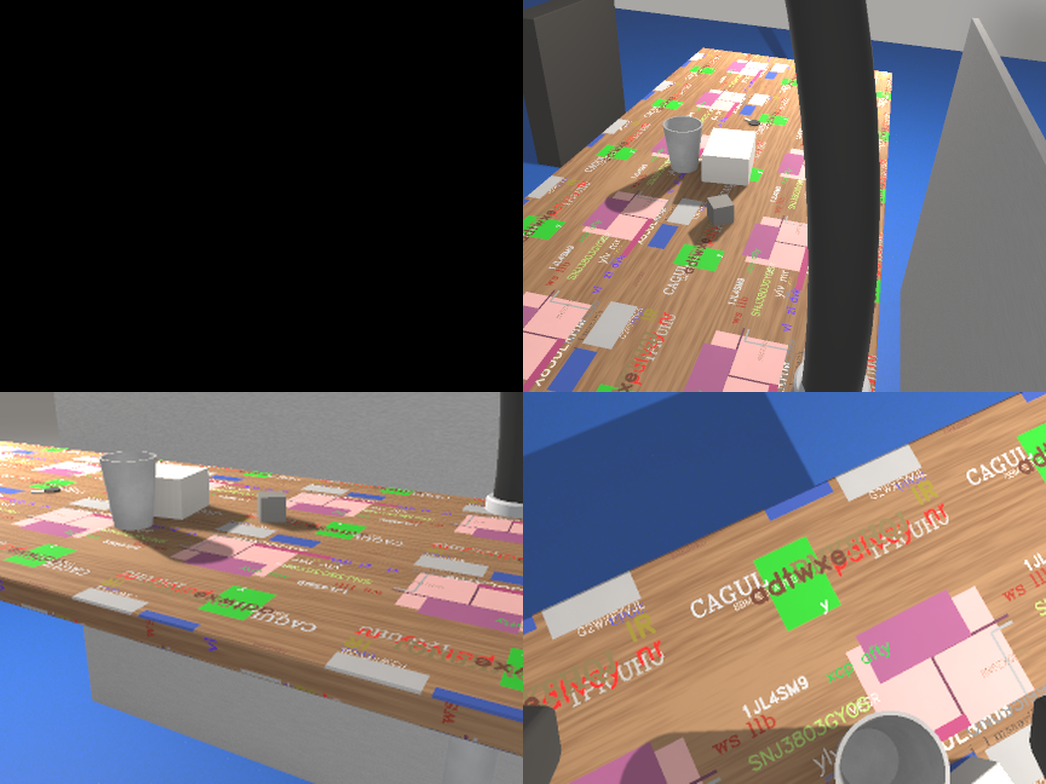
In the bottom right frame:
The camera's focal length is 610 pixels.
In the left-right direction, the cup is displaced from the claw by 7.6 cm to the right.
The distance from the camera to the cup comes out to 47.9 cm.
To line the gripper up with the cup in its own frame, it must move 25.5 cm down.
